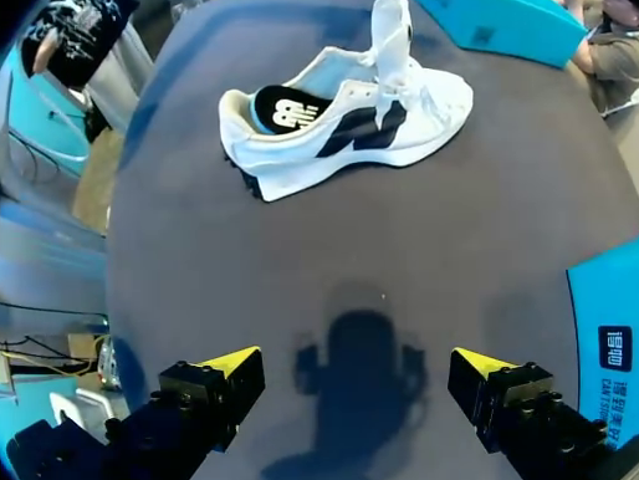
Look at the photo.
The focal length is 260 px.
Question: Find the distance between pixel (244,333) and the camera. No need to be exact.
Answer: About 26 cm.

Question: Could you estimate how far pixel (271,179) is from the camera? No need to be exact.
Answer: About 26 cm.

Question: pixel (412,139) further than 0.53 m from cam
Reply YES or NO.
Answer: NO.

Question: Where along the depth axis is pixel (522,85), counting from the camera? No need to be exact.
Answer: About 29 cm.

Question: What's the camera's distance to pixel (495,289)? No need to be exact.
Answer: About 23 cm.

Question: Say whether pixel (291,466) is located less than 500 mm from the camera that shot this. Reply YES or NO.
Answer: YES.

